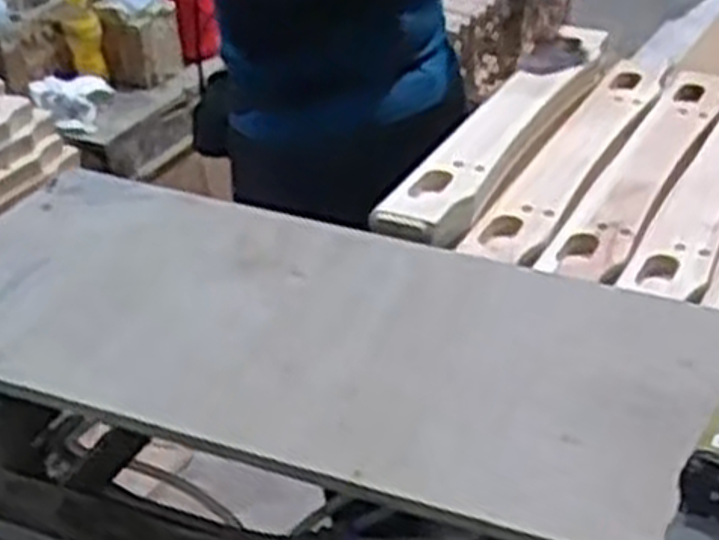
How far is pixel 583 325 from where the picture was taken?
873 millimetres

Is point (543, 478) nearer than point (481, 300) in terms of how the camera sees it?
Yes

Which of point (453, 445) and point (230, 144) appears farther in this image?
point (230, 144)

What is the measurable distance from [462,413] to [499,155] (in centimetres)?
43.9

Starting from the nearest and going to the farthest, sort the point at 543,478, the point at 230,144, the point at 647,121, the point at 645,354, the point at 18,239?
the point at 543,478 → the point at 645,354 → the point at 18,239 → the point at 647,121 → the point at 230,144

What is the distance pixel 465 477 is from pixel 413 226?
13.51 inches

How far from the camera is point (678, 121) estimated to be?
4.173ft

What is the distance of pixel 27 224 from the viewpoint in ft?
3.387

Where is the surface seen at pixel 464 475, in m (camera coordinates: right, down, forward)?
(0.065, 0.127, 0.738)

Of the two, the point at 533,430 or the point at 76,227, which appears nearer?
the point at 533,430

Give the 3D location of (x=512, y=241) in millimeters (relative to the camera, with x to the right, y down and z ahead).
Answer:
(138, -26, 1067)

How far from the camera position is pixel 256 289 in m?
0.922

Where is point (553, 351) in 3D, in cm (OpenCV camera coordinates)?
(13.9, 5.8, 85.0)

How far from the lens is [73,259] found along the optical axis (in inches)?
37.93

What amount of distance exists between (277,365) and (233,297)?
9.0cm

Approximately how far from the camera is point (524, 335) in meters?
0.861

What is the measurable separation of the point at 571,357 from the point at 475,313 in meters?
0.081

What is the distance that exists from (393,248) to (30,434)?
343mm

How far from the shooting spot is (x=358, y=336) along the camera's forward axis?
2.853ft

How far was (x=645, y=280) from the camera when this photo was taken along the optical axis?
1.013m

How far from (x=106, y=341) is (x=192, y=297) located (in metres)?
0.079

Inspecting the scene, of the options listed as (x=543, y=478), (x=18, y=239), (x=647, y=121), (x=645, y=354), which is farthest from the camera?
(x=647, y=121)

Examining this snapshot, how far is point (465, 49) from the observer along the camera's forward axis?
2.591m
